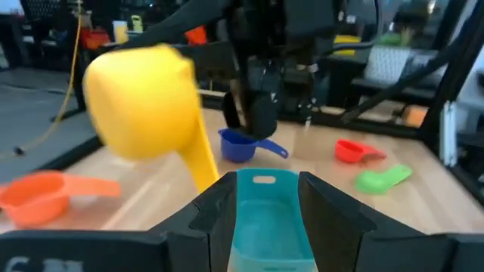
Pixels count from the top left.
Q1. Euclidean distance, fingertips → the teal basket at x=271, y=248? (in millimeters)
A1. Approximately 237 millimeters.

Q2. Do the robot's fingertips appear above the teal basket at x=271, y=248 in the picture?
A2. Yes.

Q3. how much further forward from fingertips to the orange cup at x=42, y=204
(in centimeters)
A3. Approximately 16.3 centimeters.

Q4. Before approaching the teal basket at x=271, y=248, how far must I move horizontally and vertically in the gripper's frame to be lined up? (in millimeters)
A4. Right 24 millimeters; down 183 millimeters.

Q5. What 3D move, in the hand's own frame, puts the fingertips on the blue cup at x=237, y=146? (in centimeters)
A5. Left 2.3 centimeters; down 11.7 centimeters; forward 33.6 centimeters.

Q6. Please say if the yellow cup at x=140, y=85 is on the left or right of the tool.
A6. Left.

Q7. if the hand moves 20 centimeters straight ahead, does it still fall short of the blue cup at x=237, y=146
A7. Yes.

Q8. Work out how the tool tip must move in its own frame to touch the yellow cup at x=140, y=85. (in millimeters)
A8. Left 71 millimeters; up 36 millimeters; forward 48 millimeters.

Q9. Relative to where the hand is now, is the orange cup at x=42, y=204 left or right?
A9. Left.

